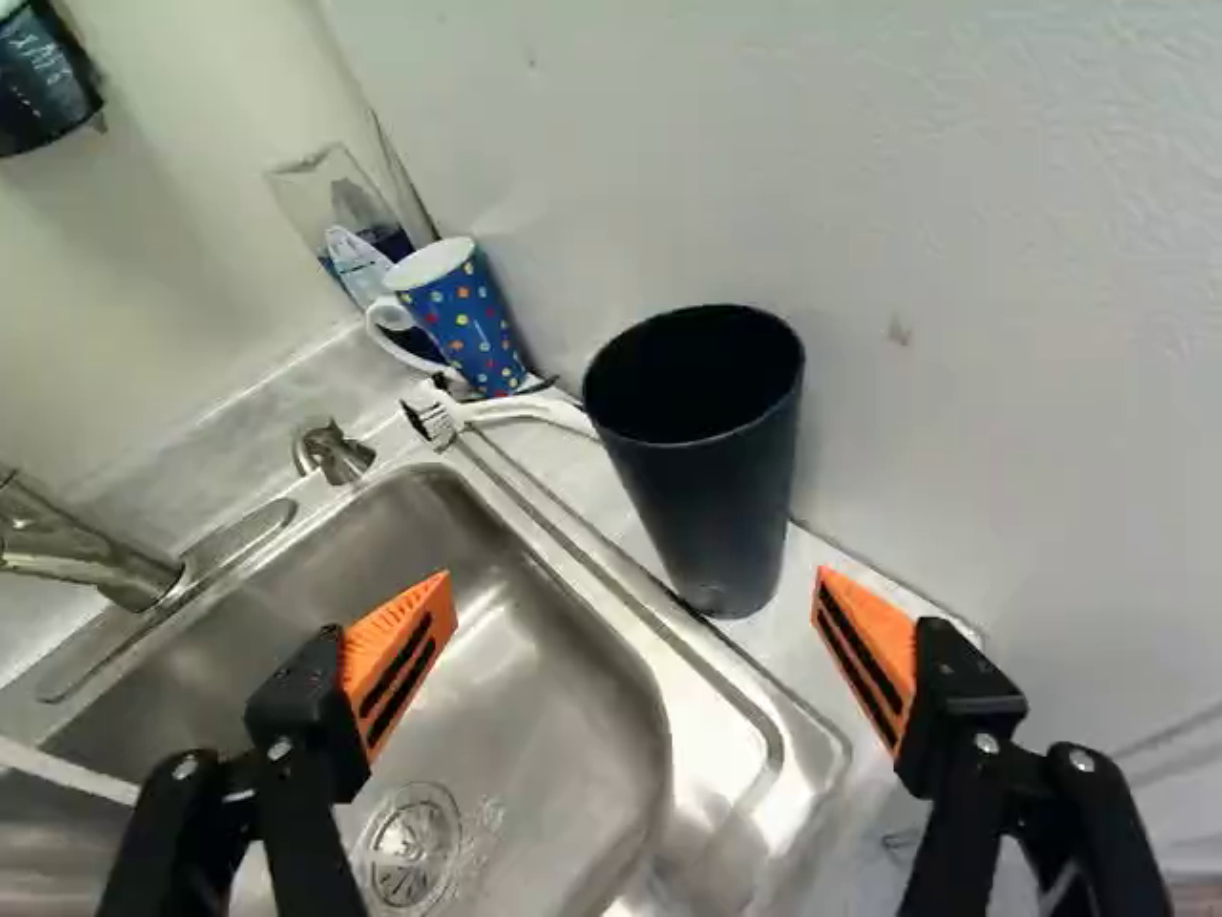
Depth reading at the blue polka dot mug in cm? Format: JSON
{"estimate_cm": 39.6}
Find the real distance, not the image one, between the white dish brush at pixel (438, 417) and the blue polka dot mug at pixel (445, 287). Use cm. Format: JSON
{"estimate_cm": 12.0}
